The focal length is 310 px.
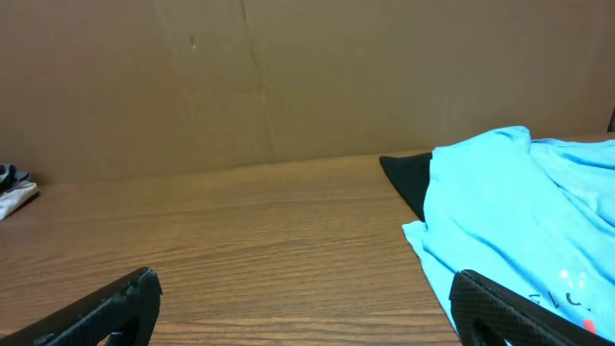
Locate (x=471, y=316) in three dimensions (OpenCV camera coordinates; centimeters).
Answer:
(4.6, 4.0, 8.5)

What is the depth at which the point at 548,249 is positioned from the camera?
0.32 metres

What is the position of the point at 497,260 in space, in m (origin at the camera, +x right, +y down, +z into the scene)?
(0.199, 0.092, 0.320)

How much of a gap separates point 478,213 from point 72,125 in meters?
0.74

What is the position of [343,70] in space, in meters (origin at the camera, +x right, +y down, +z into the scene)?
(0.070, -0.183, 0.564)

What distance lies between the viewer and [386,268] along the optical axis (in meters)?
0.34

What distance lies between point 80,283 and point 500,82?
0.73 m

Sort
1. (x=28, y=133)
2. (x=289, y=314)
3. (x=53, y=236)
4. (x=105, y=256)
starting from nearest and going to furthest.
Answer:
(x=289, y=314), (x=105, y=256), (x=53, y=236), (x=28, y=133)

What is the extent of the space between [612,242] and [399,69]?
15.08 inches

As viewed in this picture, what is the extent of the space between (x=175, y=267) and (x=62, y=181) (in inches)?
19.22

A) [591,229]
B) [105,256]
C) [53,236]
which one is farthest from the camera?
[53,236]

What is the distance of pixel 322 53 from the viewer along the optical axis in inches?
21.66

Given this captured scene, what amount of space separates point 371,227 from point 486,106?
1.209 feet

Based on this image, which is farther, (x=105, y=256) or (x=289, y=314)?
(x=105, y=256)

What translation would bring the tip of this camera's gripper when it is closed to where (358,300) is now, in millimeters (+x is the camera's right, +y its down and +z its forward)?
(54, 94, 216)

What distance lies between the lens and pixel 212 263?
0.39m

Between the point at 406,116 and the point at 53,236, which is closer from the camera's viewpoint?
the point at 53,236

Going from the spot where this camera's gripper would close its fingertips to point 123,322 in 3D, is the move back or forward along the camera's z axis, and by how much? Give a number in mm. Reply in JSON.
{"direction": "back", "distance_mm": 18}

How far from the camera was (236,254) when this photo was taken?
15.67 inches

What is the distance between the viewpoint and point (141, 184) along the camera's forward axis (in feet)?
2.08

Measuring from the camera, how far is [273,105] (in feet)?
1.96

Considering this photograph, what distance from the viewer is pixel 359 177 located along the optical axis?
1.787 feet

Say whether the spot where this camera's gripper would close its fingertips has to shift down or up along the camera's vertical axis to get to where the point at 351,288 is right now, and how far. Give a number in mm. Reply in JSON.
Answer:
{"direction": "down", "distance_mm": 88}

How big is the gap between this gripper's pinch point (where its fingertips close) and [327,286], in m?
0.25

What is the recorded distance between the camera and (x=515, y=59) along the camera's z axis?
0.55 meters

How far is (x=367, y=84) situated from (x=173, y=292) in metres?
0.46

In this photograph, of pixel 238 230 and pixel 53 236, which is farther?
pixel 53 236
